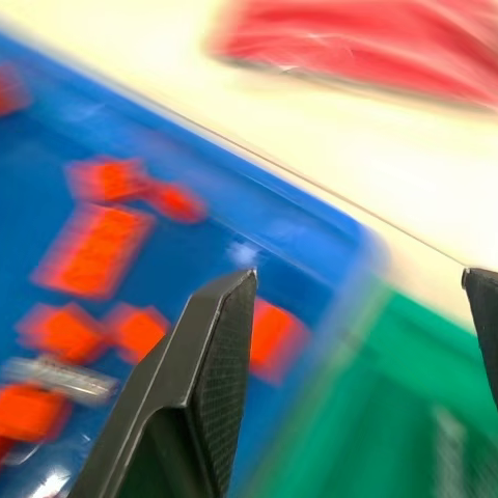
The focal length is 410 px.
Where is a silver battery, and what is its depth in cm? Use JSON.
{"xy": [90, 388], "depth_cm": 21.1}
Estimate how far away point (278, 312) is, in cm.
22.3
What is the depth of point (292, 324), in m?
0.223
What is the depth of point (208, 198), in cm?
26.9
